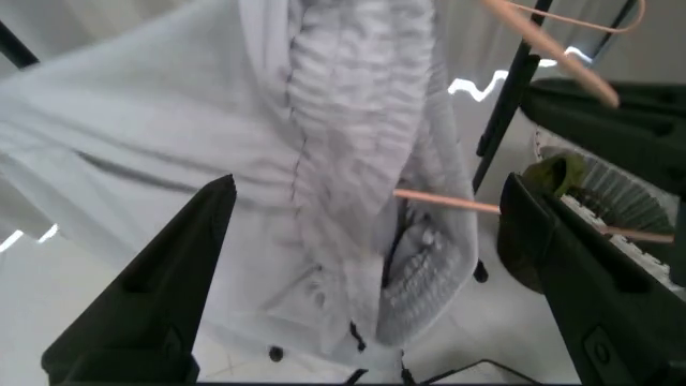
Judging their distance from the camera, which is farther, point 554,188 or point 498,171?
point 498,171

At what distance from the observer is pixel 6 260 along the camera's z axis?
133.0 cm

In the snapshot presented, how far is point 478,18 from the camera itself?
1320mm

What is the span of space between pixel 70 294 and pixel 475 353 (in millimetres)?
1432

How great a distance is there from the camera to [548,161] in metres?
0.781

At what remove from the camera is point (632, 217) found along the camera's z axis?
3.314 feet

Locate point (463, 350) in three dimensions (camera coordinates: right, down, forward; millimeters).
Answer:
(370, 487, 1071)

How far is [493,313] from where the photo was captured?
1.117 metres

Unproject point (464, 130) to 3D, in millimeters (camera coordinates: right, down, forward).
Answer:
(520, -273, 1498)

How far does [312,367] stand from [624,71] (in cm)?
162.8

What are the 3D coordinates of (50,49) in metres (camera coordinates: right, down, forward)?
(-0.785, -0.383, 0.907)

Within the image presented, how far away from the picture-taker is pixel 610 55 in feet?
4.653

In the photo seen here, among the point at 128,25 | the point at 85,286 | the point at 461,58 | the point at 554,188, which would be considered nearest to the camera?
the point at 554,188

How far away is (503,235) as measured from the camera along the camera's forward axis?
1.154 meters

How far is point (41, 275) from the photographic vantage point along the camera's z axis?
129.4 cm

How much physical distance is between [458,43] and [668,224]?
3.037 ft

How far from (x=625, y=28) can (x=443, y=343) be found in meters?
1.377

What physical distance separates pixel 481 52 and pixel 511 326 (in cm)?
108.3

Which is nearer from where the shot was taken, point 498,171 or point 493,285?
point 493,285

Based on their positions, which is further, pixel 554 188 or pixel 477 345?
pixel 477 345

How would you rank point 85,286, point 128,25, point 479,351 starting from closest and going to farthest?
point 128,25 < point 479,351 < point 85,286

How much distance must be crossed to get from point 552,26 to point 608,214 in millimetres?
845

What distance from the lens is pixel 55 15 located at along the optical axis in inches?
33.84
